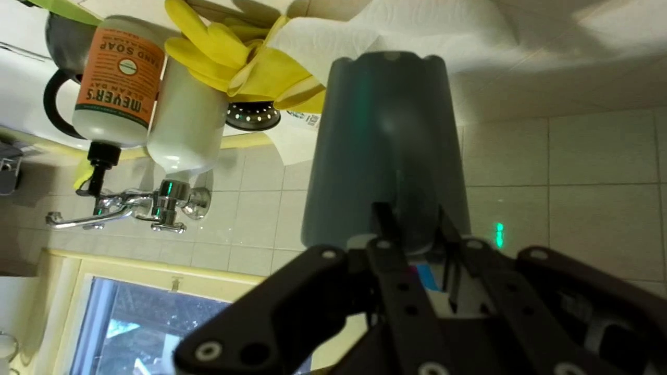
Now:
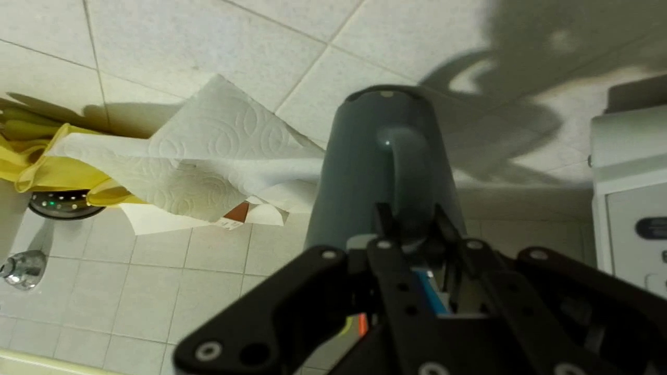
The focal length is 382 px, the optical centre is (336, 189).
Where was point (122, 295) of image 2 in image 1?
[278, 217]
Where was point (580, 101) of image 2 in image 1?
out of view
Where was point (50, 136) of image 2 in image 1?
[263, 34]
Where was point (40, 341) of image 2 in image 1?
[215, 259]
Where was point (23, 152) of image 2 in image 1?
[247, 47]
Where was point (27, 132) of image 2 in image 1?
[247, 33]
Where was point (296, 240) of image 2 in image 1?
hidden
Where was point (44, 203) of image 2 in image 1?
[236, 116]
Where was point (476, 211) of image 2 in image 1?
[653, 94]
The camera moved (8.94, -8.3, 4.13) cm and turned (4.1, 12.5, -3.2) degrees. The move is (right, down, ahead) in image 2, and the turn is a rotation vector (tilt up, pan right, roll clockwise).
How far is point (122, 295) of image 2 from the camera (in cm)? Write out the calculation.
Match in image 1: (278, 217)
Lens distortion: small
With the camera's turn undone = (278, 217) rotated by (-4.1, -12.5, 3.2) degrees = (185, 241)
Parallax in x = 185 - 122 = 63 px
Pixels from centre = 185 - 336 = -151 px
Depth = (focal length · move right - pixels from centre · move ahead) / parallax = (382 · 8.94 - (-151) · 4.13) / 63 = (3415.08 - (-623.63)) / 63 = 4038.71 / 63 = 64.1 cm
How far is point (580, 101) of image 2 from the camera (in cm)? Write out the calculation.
Match in image 1: out of view, so can't triangulate
Depth ≈ 21.8 cm
